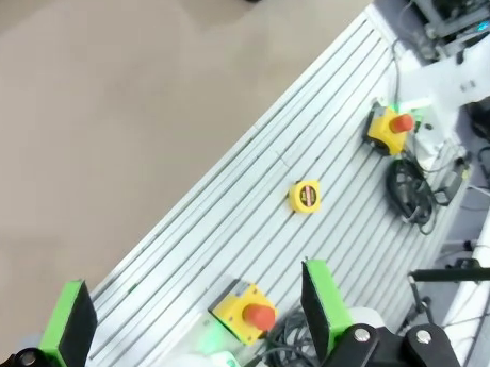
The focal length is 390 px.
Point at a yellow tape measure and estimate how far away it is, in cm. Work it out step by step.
Pixel: (306, 194)
Edge pixels: (304, 180), (304, 213)
Apparent size = 213 - 180 = 33 px
True size ≈ 5.9 cm
Depth = focal length · true size / apparent size = 390 · 5.9 / 33 = 69.7 cm
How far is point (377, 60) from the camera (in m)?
0.828
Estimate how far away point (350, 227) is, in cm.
73.1
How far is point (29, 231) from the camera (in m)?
0.390
